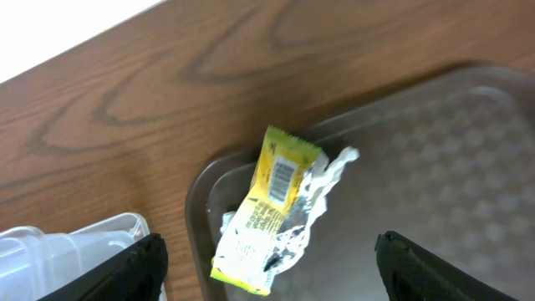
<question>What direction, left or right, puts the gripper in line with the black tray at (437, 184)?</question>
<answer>right</answer>
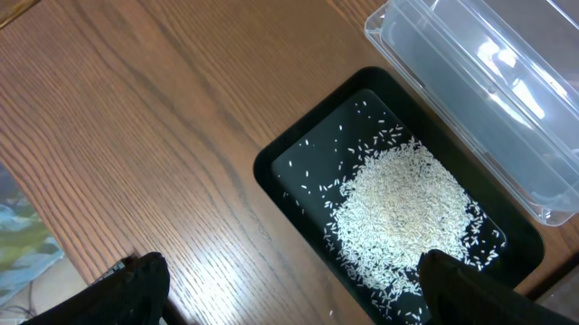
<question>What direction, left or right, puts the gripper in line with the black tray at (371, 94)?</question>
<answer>right</answer>
